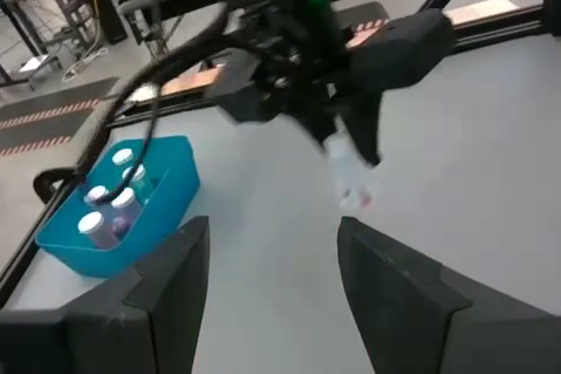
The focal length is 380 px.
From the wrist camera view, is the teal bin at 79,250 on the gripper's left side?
yes
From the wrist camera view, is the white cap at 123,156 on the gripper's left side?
yes
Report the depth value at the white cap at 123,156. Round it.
20 inches
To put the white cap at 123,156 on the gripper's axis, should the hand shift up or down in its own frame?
down
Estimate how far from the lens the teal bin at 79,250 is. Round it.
16 inches
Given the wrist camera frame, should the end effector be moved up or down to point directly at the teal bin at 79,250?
down
